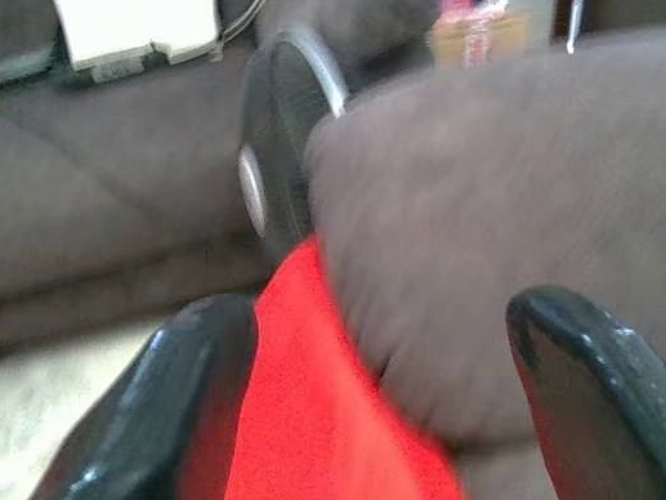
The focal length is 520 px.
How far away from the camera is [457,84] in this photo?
1.180 ft

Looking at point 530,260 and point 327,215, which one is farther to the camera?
point 327,215

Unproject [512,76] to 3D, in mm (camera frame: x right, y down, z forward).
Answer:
(122, -118, 355)

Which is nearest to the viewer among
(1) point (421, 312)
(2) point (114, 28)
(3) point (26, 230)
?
(1) point (421, 312)

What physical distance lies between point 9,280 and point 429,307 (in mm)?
830

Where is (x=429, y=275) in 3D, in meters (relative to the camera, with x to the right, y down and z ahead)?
(0.051, 0.014, 0.273)

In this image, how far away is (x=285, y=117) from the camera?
0.562 meters

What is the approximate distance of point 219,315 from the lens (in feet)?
0.279

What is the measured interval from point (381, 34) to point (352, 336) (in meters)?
0.565

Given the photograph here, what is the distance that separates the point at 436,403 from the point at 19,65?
1.008 meters

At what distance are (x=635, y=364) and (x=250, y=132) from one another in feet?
1.963

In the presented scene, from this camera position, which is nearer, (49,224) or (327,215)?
(327,215)

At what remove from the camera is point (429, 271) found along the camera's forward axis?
10.77 inches

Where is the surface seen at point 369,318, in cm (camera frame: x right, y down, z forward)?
(2.0, 3.9, 28.8)

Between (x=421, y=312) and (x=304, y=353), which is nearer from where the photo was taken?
(x=421, y=312)

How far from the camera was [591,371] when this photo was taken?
0.070 m

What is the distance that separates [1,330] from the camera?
0.936 meters

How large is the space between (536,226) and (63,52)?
40.50 inches

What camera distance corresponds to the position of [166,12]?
3.220ft

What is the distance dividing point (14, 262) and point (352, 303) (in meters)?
0.750

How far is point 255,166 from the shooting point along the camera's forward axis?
0.599m

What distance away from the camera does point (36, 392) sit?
0.963 meters

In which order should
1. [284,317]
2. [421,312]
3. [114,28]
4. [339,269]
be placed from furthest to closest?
[114,28]
[284,317]
[339,269]
[421,312]
